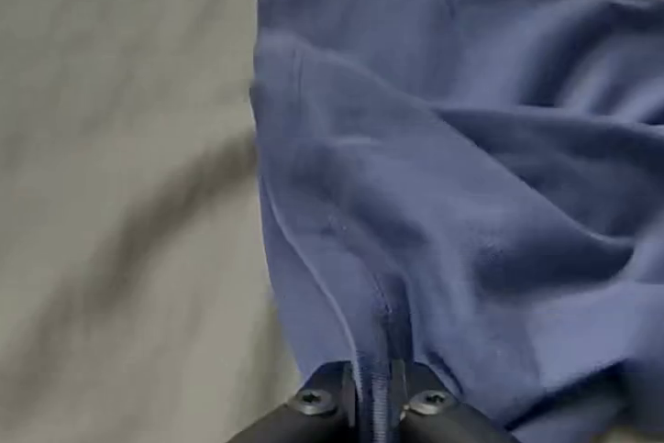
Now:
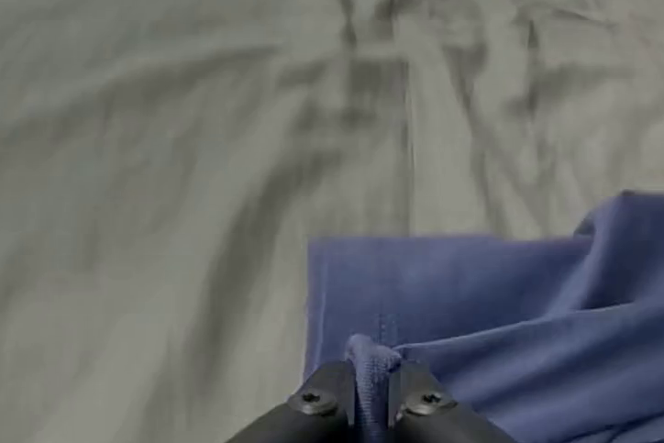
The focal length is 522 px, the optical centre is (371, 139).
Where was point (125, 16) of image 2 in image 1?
out of view
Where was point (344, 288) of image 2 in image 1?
[288, 209]
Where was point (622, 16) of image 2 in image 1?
out of view
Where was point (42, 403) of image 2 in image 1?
out of view
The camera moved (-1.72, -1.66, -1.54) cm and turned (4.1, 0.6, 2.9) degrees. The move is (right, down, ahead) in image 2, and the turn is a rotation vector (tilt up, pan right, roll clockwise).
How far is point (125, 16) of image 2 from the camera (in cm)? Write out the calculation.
Match in image 1: out of view, so can't triangulate
Depth by eye ≈ 26.4 cm
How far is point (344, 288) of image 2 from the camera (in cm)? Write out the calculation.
Match in image 1: (288, 209)
Lens distortion: small
With the camera's turn undone = (288, 209) rotated by (-4.1, -0.6, -2.9) degrees = (286, 252)
Disparity in x = 286 − 344 = -58 px
Pixels from centre = 286 − 371 = -85 px
Depth = (focal length × move right − pixels from centre × move ahead) / disparity = (522 × (-1.72) − (-85) × (-1.54)) / (-58) = (-897.84 − 130.9) / (-58) = -1028.74 / (-58) = 17.7 cm
